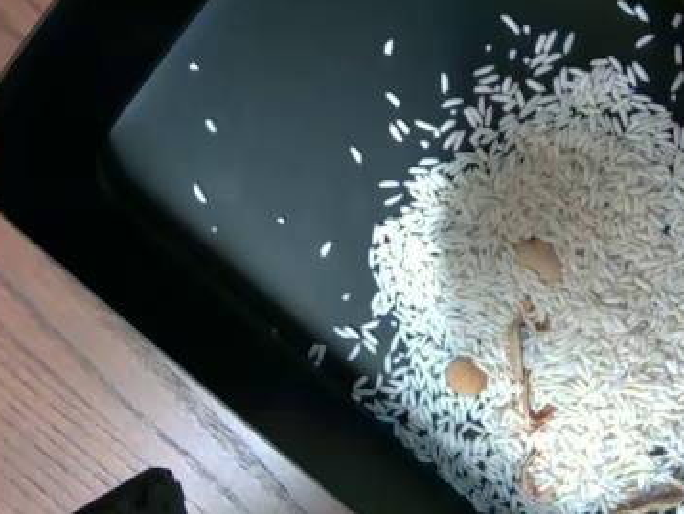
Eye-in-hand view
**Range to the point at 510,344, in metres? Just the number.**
0.195

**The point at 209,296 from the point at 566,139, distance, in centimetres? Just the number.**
12.6

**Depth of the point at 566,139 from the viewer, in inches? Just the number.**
7.4

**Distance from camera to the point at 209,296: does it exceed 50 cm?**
No.

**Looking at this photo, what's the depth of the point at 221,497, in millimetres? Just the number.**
228

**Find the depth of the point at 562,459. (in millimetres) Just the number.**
196

